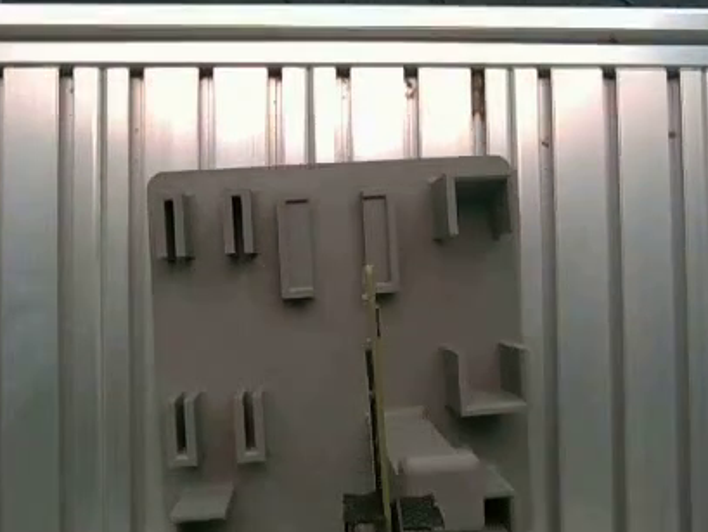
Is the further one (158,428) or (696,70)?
(696,70)

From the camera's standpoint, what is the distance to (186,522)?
1.163 ft

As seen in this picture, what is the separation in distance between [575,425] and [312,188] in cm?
20.5

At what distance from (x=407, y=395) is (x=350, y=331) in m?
0.05

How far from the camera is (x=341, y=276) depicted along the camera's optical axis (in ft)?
1.27

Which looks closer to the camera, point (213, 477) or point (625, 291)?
point (213, 477)

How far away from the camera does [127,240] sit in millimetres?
388

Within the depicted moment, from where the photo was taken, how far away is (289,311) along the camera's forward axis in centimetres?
38.5

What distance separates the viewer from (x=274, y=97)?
401 mm

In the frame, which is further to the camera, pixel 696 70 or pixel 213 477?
pixel 696 70

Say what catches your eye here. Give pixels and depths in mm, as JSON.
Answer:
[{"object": "table", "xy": [696, 357], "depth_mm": 407}, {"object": "fixture plate", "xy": [314, 408], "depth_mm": 385}]

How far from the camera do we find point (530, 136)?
405mm

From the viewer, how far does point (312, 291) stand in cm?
37.5

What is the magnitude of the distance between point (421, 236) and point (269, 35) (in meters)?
0.15

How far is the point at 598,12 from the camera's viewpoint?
0.41 meters

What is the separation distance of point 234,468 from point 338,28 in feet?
0.85

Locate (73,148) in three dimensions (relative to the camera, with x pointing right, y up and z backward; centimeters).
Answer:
(-16.1, 6.7, -38.9)

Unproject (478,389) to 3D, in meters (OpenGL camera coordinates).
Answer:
(0.070, -0.069, -0.387)
